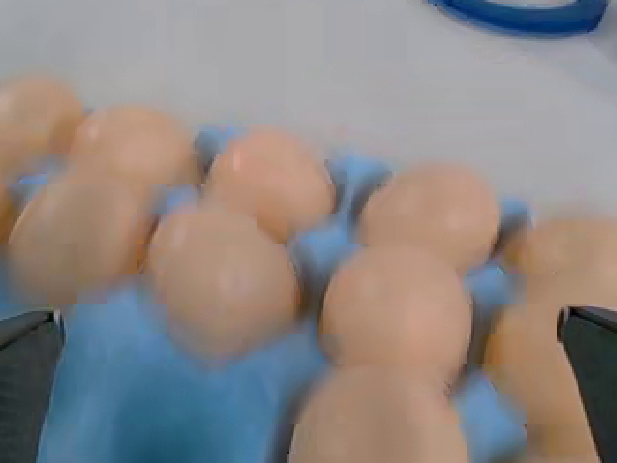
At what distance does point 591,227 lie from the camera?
0.791 ft

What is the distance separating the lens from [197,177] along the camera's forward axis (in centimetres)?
25.4

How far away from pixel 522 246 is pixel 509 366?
2.05 inches

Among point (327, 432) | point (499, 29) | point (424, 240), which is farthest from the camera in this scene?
point (499, 29)

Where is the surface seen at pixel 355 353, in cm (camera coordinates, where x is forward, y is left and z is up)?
(19.8, -1.2, -3.3)

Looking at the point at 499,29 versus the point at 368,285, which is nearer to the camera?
the point at 368,285

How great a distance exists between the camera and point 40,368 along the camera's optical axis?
92 millimetres

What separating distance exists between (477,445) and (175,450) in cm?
7.4

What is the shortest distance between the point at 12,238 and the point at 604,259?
181mm

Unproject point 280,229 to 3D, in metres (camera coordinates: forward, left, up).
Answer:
(0.228, 0.009, 0.001)

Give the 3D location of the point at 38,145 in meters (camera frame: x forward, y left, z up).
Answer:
(0.255, 0.094, 0.030)

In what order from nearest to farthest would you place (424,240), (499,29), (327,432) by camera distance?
1. (327,432)
2. (424,240)
3. (499,29)

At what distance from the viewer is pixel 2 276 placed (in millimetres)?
216

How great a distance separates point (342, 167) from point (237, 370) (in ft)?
0.322

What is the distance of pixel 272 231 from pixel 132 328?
53 mm

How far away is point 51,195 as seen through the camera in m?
0.227

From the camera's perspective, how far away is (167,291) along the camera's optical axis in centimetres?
20.9

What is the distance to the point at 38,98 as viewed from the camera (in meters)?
0.270

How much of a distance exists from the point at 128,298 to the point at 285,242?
5.1cm

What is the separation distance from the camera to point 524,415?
189mm

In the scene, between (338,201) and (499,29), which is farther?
(499,29)

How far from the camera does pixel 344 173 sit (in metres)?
0.264

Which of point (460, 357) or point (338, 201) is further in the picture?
point (338, 201)
